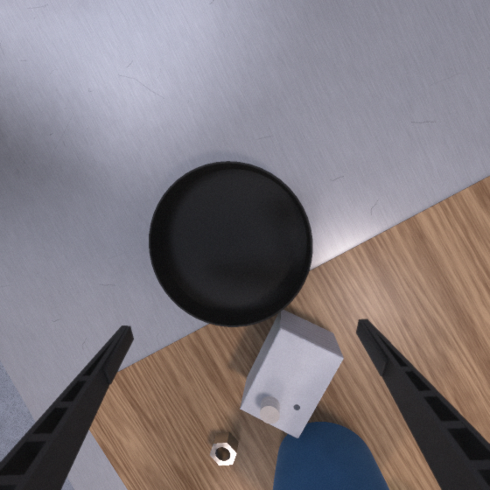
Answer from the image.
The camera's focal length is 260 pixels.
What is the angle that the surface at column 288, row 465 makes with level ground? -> 84 deg
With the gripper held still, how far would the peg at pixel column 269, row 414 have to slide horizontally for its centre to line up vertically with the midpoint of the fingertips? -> 0.07 m
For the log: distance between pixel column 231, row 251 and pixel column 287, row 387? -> 0.10 m
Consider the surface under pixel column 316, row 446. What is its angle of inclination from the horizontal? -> 84 deg
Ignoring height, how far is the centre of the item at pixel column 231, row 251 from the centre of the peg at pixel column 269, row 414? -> 0.10 m
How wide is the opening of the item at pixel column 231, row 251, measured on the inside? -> 0.11 m
